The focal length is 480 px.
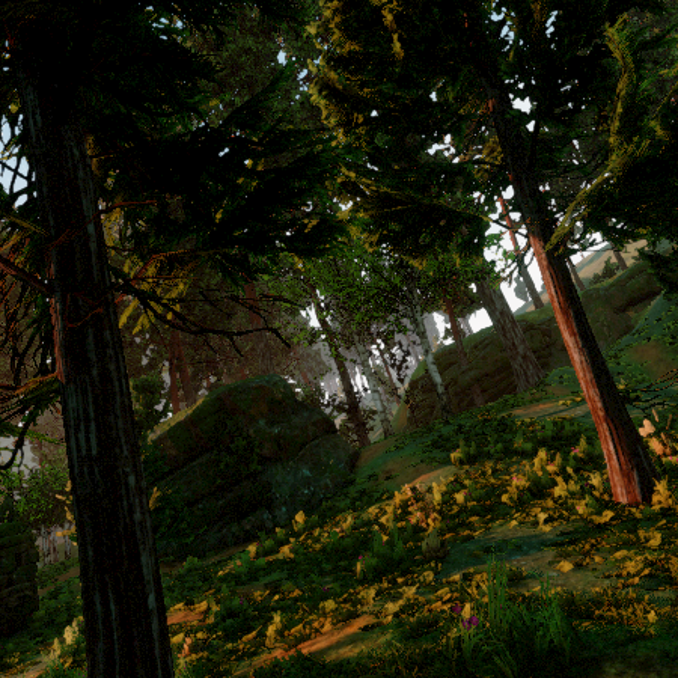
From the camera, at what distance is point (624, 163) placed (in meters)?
5.23

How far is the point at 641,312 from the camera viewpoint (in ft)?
123

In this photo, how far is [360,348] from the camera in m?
33.8

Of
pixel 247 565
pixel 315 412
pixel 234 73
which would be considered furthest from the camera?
pixel 234 73

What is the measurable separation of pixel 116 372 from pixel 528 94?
7.79 meters

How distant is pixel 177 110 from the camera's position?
1.65 meters

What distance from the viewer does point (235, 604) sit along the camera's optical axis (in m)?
6.85

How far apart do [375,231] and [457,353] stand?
123 feet

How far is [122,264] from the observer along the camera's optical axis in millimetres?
40364

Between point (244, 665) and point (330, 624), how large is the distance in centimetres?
89

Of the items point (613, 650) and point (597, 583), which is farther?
point (597, 583)

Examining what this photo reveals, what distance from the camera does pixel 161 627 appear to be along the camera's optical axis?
129 centimetres

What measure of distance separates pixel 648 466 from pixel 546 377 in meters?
22.7

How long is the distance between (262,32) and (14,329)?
41.5 meters

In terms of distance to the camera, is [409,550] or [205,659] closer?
[205,659]

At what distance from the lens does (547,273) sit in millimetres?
7798

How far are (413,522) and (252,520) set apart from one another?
682 cm

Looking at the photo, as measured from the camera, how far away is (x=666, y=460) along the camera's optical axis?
8.83 m

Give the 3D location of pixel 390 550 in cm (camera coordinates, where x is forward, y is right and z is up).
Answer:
(699, 71, -293)

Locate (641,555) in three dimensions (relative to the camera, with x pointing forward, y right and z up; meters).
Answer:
(4.61, 2.75, -1.96)

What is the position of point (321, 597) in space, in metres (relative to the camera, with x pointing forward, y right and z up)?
(6.48, -0.24, -3.31)

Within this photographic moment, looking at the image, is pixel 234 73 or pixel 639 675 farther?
pixel 234 73

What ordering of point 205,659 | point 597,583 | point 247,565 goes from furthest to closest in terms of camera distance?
point 247,565, point 205,659, point 597,583
